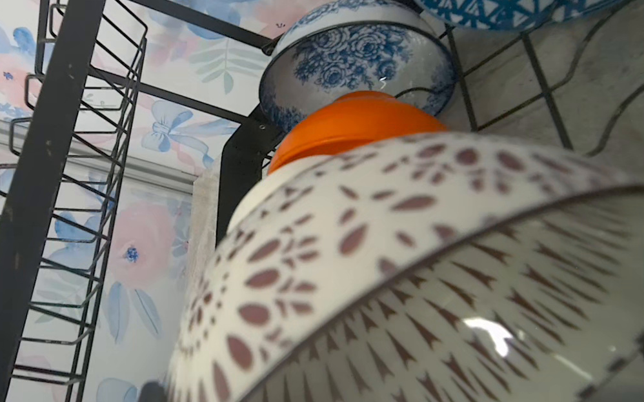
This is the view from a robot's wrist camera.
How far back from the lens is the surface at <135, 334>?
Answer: The camera is 0.651 m from the surface at <135, 334>.
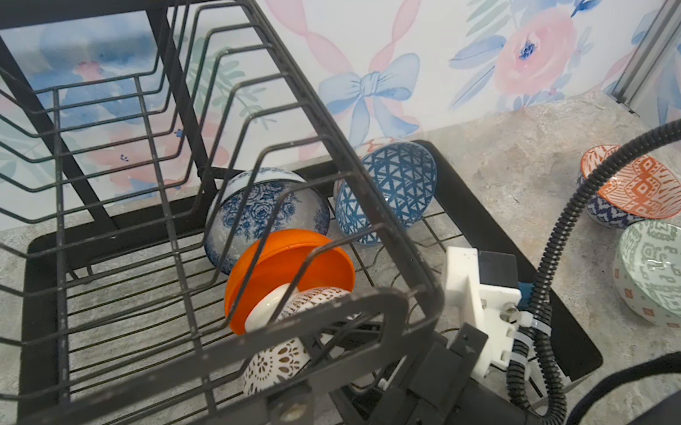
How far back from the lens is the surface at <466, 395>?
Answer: The camera is 0.183 m from the surface at <466, 395>.
